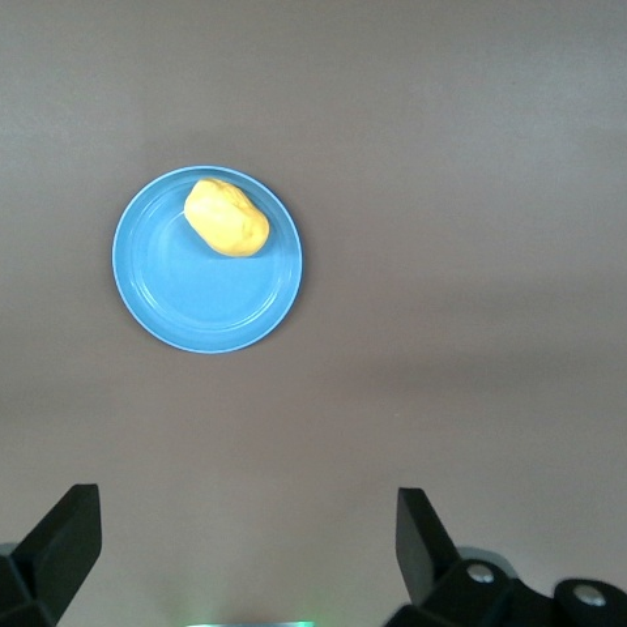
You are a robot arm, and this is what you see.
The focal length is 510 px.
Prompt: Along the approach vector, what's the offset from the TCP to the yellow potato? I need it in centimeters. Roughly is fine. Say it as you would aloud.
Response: thirty-four centimetres

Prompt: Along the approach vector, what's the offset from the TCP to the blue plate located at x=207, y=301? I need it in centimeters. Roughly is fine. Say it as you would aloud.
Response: forty centimetres

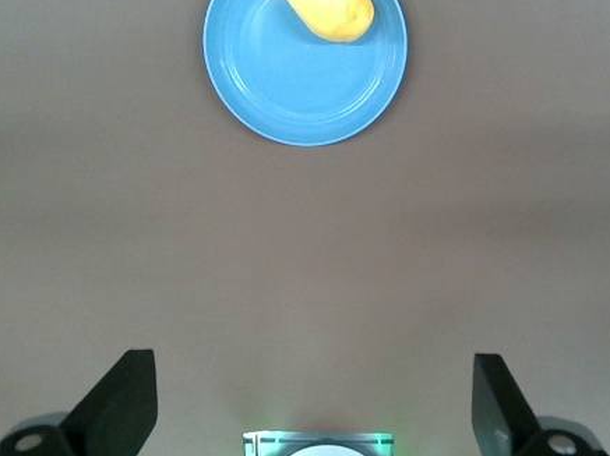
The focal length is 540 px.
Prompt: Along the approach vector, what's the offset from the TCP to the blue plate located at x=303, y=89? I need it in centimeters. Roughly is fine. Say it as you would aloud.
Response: forty-one centimetres

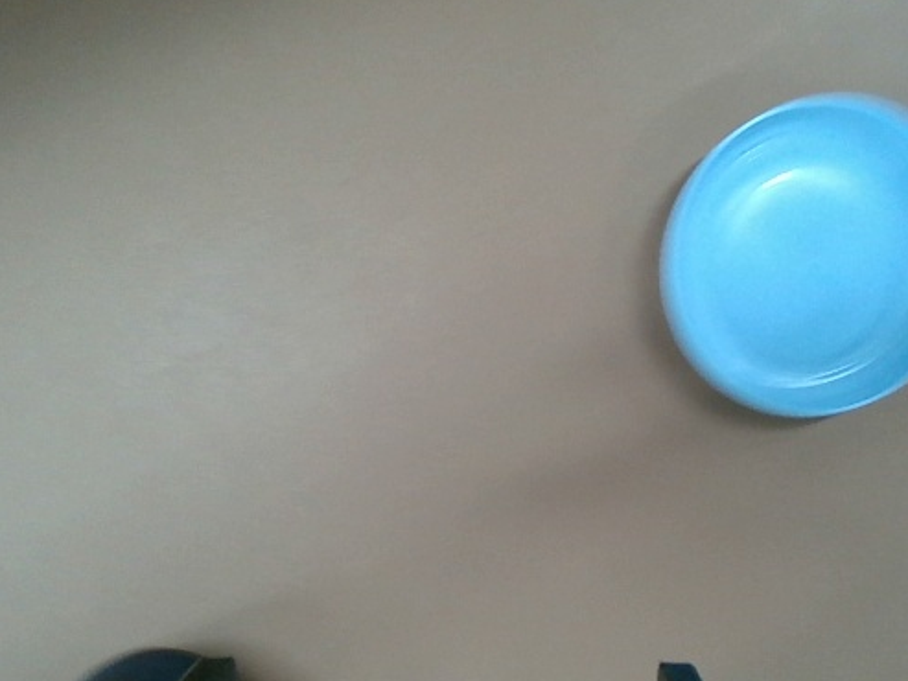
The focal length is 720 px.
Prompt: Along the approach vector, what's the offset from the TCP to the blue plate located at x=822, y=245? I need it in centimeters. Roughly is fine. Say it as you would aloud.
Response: thirty-two centimetres

